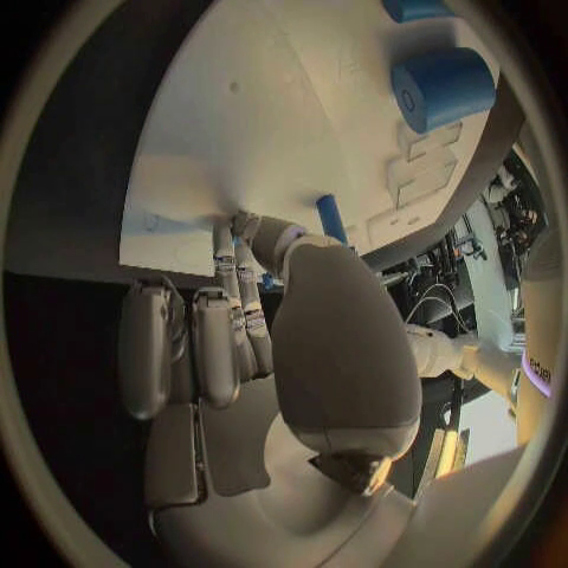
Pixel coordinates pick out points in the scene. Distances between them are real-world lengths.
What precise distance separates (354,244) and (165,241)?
27.2 centimetres

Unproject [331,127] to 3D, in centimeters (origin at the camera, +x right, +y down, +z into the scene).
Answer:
(3.2, -7.7, 7.8)

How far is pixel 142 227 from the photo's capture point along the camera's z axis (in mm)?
106

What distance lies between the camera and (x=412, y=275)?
1122mm

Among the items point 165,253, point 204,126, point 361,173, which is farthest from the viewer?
point 165,253

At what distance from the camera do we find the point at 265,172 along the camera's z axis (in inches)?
3.97

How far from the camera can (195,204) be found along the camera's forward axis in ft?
0.35

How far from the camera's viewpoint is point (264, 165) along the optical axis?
9.6 cm

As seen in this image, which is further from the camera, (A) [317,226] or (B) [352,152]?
(A) [317,226]

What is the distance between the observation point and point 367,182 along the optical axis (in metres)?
0.13

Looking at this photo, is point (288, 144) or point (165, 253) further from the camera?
point (165, 253)

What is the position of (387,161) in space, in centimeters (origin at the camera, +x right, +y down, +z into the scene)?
(9.3, -8.5, 10.5)

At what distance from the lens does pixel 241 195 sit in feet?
0.38

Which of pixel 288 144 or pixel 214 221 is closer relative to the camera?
pixel 288 144

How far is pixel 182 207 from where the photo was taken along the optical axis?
104mm

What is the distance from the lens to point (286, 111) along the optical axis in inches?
2.64

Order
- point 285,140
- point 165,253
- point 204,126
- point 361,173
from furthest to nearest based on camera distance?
point 165,253 → point 361,173 → point 285,140 → point 204,126

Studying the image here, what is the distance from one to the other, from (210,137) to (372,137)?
10.7 cm

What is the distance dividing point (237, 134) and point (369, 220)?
0.19 m

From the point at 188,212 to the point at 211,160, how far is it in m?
0.05

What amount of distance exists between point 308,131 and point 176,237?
5.29 inches

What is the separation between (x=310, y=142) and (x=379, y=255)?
38.5cm

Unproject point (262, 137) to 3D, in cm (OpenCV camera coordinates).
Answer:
(-1.1, -6.7, 7.8)
